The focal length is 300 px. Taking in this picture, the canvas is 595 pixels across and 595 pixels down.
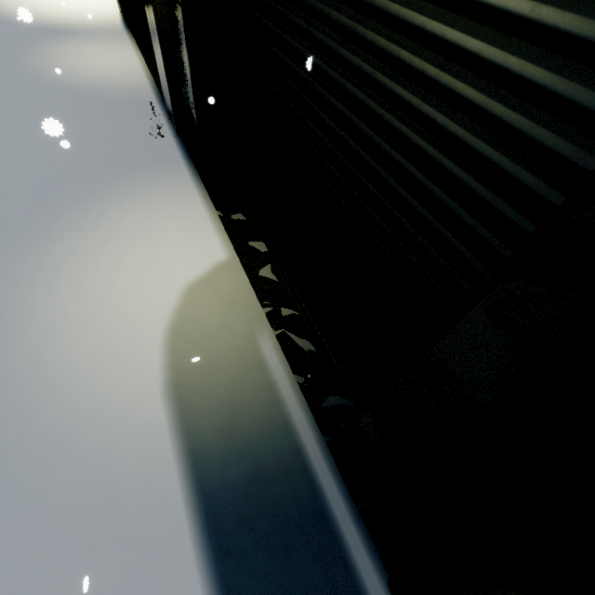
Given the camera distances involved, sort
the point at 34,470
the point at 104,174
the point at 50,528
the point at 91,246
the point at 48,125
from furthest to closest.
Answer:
the point at 104,174, the point at 91,246, the point at 48,125, the point at 34,470, the point at 50,528

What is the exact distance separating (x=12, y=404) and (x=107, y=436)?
92cm

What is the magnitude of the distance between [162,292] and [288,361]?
1.72m

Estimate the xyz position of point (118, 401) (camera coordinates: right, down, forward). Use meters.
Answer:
(-1.67, 0.97, 2.77)

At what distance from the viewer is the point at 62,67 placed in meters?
6.98

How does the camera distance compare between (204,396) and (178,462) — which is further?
(204,396)

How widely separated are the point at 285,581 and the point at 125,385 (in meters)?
2.11

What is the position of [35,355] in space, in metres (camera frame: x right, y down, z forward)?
(-2.59, 0.57, 2.94)

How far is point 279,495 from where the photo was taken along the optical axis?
2488 mm

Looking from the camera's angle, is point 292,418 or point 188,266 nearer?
point 292,418

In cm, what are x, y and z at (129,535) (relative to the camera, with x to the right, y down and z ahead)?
(-125, 178, 222)

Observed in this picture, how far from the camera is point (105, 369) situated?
115 inches

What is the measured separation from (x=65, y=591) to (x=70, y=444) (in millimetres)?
970

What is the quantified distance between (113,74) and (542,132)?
9267 mm

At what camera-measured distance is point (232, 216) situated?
4.74 m

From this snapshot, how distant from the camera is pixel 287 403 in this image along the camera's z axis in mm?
2947

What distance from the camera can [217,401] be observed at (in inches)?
113

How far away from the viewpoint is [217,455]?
8.55 ft

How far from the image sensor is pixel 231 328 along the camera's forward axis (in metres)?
3.37

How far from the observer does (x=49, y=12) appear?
9.23 metres

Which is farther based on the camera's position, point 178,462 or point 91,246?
point 91,246

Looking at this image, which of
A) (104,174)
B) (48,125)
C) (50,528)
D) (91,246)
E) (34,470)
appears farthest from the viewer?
(104,174)

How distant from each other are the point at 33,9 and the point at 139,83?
6318mm
